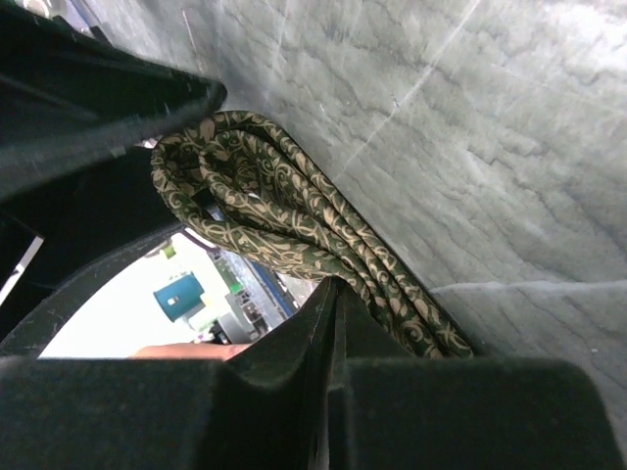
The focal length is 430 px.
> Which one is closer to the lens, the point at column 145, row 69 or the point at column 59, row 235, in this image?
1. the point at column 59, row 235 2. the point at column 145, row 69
2
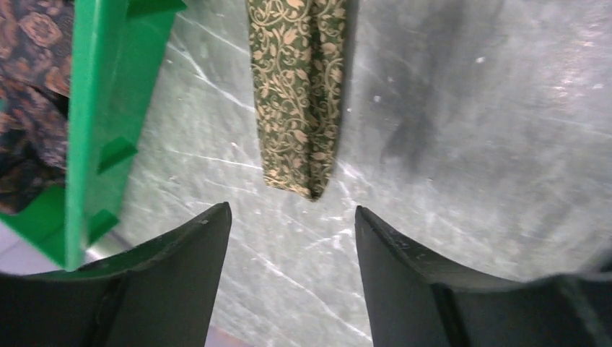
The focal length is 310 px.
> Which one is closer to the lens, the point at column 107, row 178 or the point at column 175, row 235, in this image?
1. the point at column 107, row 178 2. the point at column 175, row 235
2
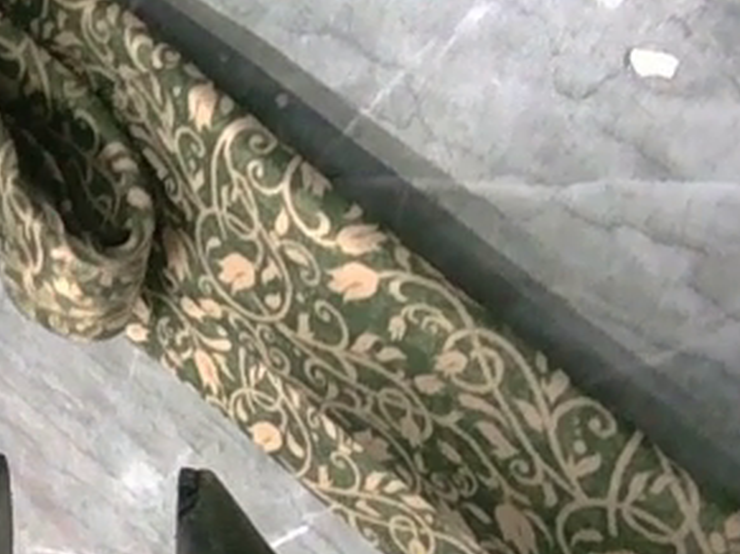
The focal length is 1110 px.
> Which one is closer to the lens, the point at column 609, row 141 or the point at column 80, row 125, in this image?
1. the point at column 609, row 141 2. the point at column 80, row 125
1
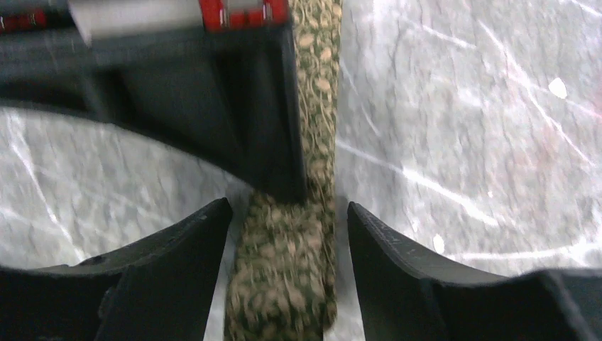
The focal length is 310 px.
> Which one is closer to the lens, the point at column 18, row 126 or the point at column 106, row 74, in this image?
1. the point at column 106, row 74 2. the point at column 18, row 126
1
